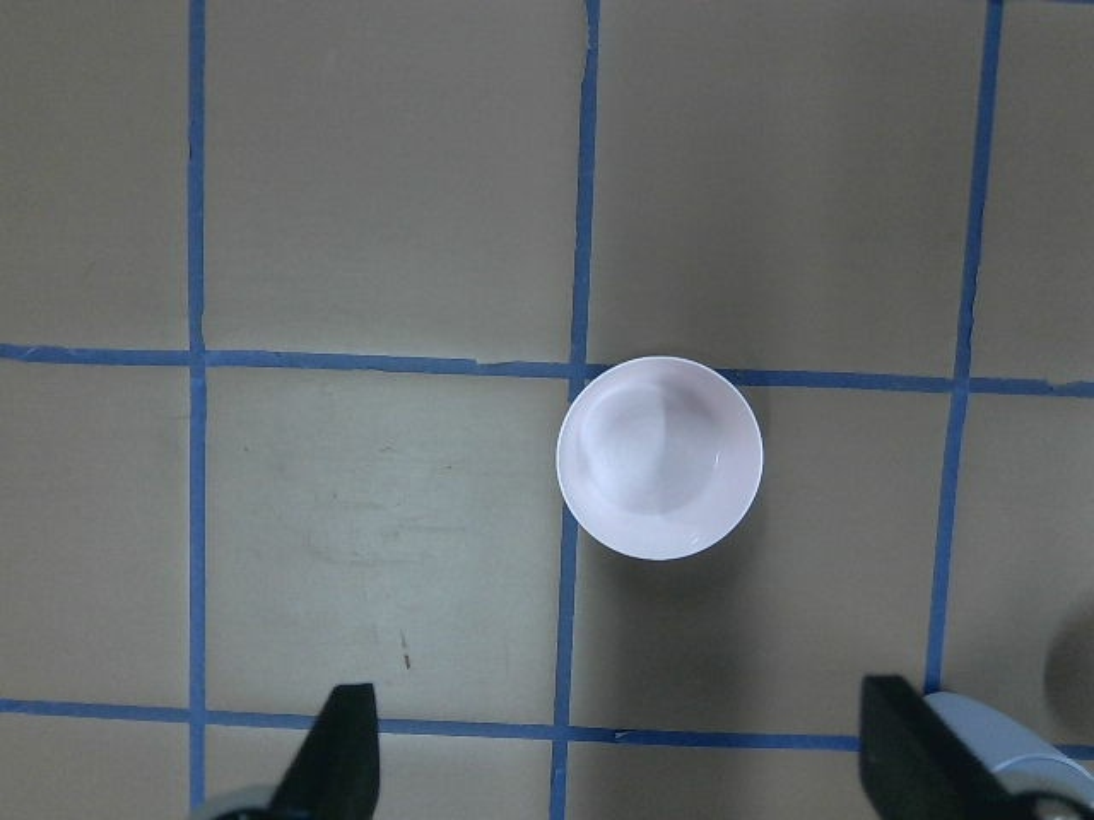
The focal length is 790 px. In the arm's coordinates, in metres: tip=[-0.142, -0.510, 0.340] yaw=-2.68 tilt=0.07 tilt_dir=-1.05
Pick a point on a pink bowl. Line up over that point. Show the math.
Pink bowl: pixel (662, 455)
Going straight down, the gripper lands at: (579, 482)
Gap right in the picture ≈ 0.054 m
Gap up in the picture ≈ 0.014 m
Picture right, in the arm's axes = (cos(yaw), sin(yaw)) = (cos(-2.68), sin(-2.68)) = (-0.895, -0.445)
Picture up, in the arm's axes = (-sin(yaw), cos(yaw)) = (0.445, -0.895)
Move = gap right · picture right + gap up · picture up = 0.054 · (-0.895, -0.445) + 0.014 · (0.445, -0.895) = (-0.042, -0.037) m
Target = tip + move = (-0.142, -0.510) + (-0.042, -0.037) = (-0.184, -0.547) m
Length of the move = √((-0.042)² + (-0.037)²) = 0.056 m
Lined up to begin with (within 0.02 m)? 0.056 ≥ 0.02, so no
